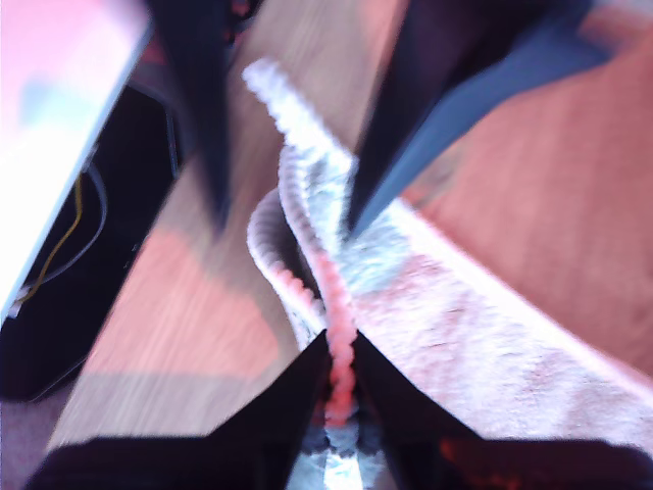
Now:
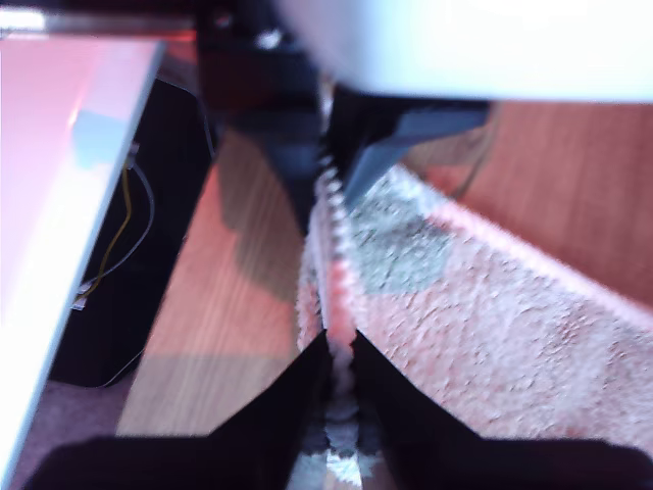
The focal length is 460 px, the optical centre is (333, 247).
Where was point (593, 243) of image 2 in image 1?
[545, 285]
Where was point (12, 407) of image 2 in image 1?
out of view
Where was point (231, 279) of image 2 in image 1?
[185, 297]
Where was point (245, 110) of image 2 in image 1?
moved
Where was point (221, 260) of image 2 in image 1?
[177, 277]
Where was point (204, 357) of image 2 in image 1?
[148, 379]
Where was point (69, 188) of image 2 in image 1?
[17, 188]
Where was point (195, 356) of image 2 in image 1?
[138, 378]
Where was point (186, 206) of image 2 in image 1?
[140, 217]
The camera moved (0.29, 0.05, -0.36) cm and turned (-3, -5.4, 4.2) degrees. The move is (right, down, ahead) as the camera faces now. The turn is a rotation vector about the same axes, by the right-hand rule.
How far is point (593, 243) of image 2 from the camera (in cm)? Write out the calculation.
Match in image 1: (545, 285)
Lens distortion: small
Corrected for the turn = (545, 285) rotated by (3, 5.4, -4.2) degrees = (601, 244)
Shift in x = 601 - 593 = 8 px, too small to triangulate
Depth ≈ 24.5 cm
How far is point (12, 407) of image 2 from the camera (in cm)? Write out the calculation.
Match in image 1: out of view, so can't triangulate
Depth ≈ 17.2 cm
